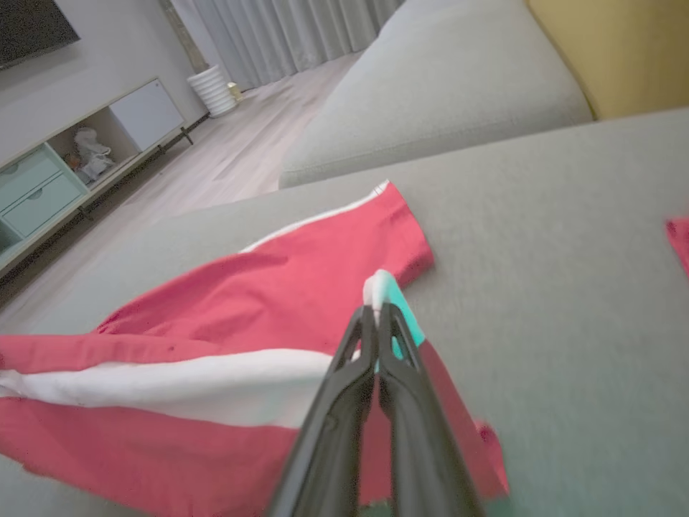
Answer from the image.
Which is the far one, the point at (580, 348) or the point at (447, 131)?
Probably the point at (447, 131).

From this vantage point, how far off is the point at (199, 29)?
Roughly 368.5 cm.

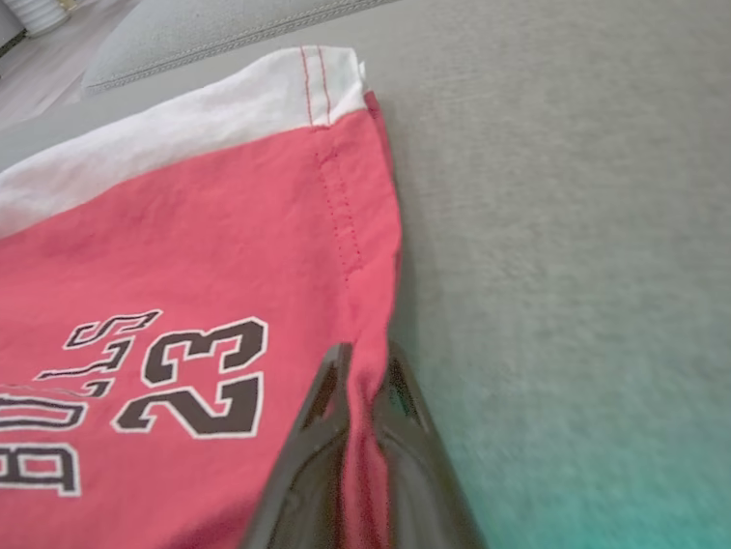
Which is the far one, the point at (720, 223) or the point at (418, 519)?
Probably the point at (720, 223).

From this vantage point, how far off is the point at (496, 397)?
Roughly 9.3 cm.

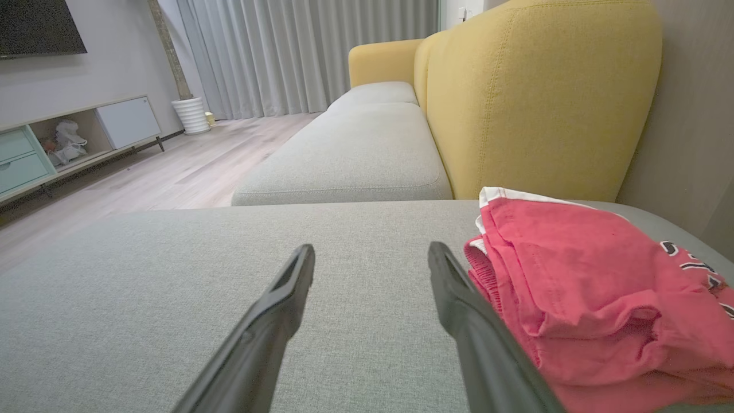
Which is the far one, the point at (371, 214) or the point at (681, 276)?
Probably the point at (371, 214).

From this vantage point, how far off is the point at (502, 248)?
Roughly 21.8 cm.

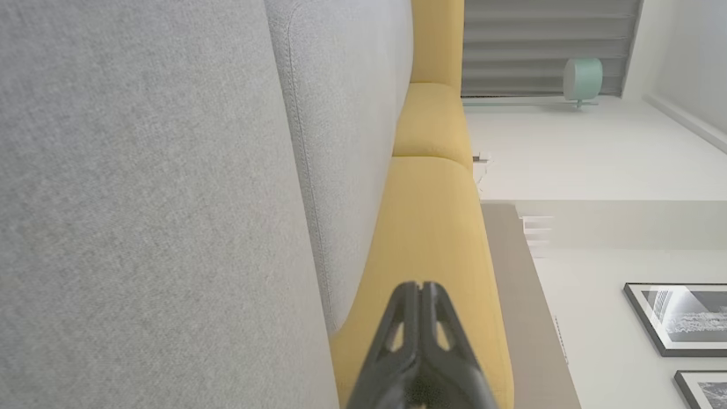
Which is the far one, the point at (239, 291) or the point at (309, 103)?
Probably the point at (309, 103).

From this vantage point, how far off is the point at (30, 6)?
Roughly 15.2 cm.

